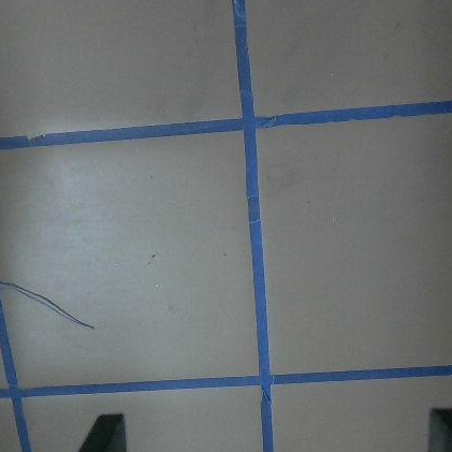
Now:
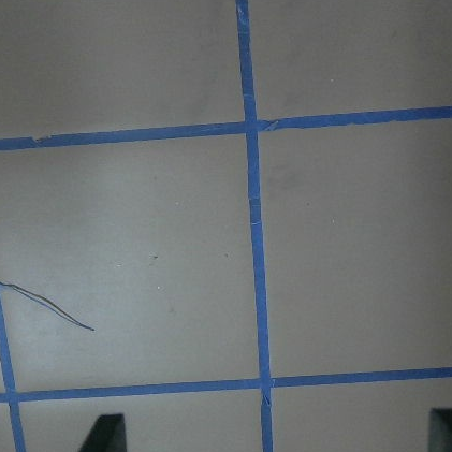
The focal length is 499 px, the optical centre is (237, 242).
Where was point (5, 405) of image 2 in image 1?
[9, 400]
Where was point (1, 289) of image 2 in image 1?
[0, 288]
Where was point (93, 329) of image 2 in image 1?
[93, 327]
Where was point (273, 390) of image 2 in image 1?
[273, 387]
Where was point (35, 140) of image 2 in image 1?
[30, 139]
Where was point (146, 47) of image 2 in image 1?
[140, 42]
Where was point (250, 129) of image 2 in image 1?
[248, 126]
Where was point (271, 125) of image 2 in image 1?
[269, 121]
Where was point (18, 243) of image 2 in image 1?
[16, 242]
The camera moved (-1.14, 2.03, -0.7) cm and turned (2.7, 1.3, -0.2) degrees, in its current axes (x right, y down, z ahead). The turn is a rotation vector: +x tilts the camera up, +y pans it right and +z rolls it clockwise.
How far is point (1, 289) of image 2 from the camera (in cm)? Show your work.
Same point in image 1: (0, 288)
Lens distortion: small
Without the rotation = (0, 288) rotated by (-2.7, -1.3, 0.2) degrees = (-16, 312)
Shift in y = 312 - 289 = 23 px
Pixels from centre = 312 - 242 = 70 px
Depth = (focal length × move down - pixels from centre × move ahead) / shift = (499 × 2.03 - 70 × (-0.7)) / 23 = (1012.97 - (-49)) / 23 = 1061.97 / 23 = 46.2 cm
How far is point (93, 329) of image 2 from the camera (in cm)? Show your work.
Same point in image 1: (93, 327)
Lens distortion: small
Without the rotation = (93, 327) rotated by (-2.7, -1.3, 0.2) degrees = (79, 352)
Shift in y = 352 - 329 = 23 px
Pixels from centre = 352 - 242 = 110 px
Depth = (focal length × move down - pixels from centre × move ahead) / shift = (499 × 2.03 - 110 × (-0.7)) / 23 = (1012.97 - (-77)) / 23 = 1089.97 / 23 = 47.4 cm
